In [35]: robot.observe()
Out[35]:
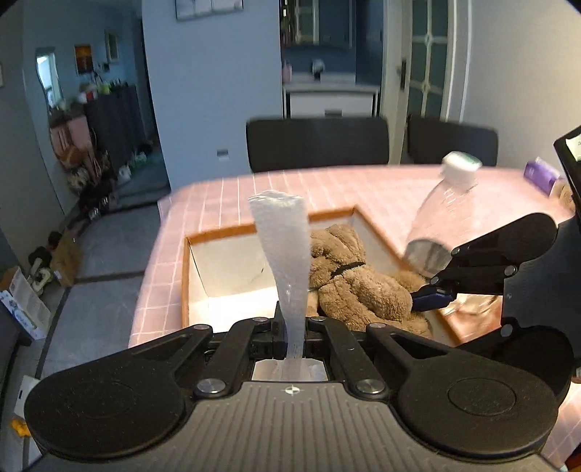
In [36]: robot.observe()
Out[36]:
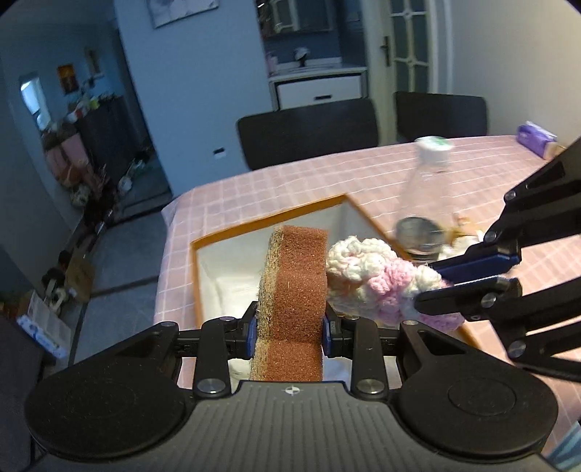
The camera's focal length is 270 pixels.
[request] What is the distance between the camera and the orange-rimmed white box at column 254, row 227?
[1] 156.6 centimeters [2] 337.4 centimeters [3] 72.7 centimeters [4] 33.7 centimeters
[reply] [4]
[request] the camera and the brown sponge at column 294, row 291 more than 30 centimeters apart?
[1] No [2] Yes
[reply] [1]
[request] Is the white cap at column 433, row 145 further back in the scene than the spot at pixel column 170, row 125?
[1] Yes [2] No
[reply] [2]
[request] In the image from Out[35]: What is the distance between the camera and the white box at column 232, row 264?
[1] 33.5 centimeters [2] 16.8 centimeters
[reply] [1]
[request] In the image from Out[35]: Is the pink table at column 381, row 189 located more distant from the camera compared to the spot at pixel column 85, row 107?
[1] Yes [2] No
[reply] [2]
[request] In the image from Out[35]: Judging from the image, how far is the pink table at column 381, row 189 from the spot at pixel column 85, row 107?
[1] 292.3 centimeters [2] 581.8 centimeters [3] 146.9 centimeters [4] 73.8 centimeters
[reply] [1]
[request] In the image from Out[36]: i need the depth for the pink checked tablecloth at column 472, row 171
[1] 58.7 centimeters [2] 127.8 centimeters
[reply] [1]
